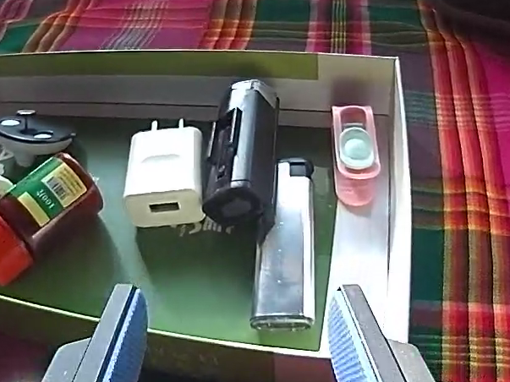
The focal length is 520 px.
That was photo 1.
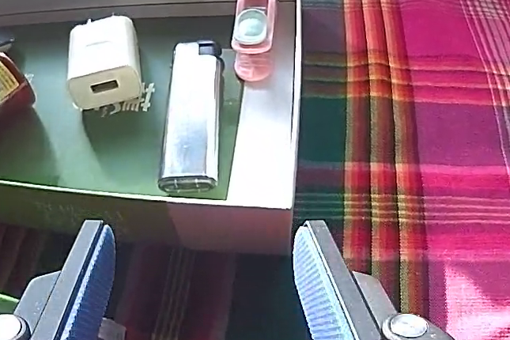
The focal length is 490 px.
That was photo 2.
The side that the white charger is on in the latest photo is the left.
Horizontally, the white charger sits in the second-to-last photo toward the left.
